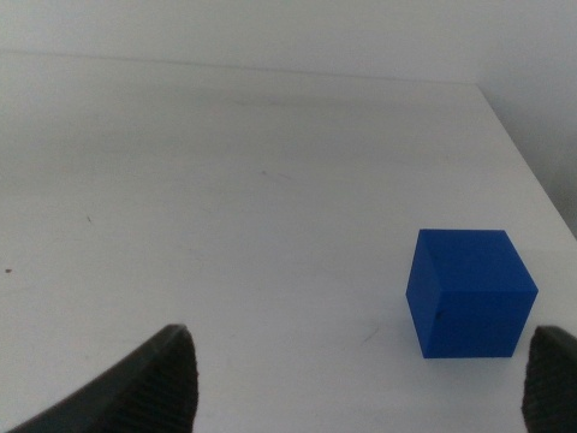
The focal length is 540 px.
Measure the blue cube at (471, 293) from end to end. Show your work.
Physical size ≈ 7.1 cm
Edge pixels: (471, 230), (471, 357)
Size in pixels = 357 - 230 = 127 px
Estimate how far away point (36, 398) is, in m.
0.261
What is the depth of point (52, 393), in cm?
26.5
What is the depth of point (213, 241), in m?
0.368
